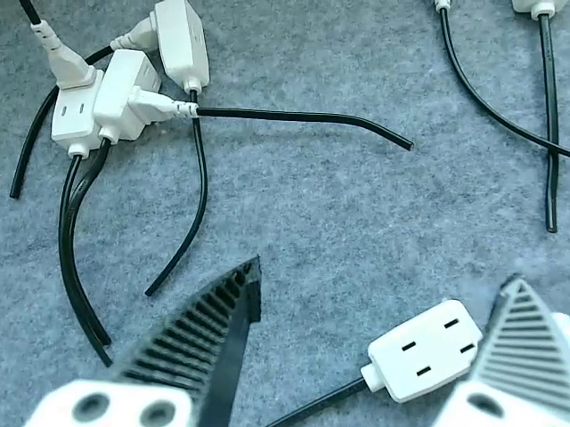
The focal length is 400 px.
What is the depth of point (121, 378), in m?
0.08
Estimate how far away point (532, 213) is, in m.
0.21
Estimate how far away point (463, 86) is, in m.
0.24
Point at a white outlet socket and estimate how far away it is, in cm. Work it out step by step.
Position in the image: (427, 350)
Edge pixels: (368, 384), (476, 324)
Size in the image = √((476 - 368)² + (384 - 324)²) = 124 px
Actual size ≈ 5.6 cm
Distance from the camera = focal length · actual size / size in the image = 400 · 5.6 / 124 = 18.1 cm
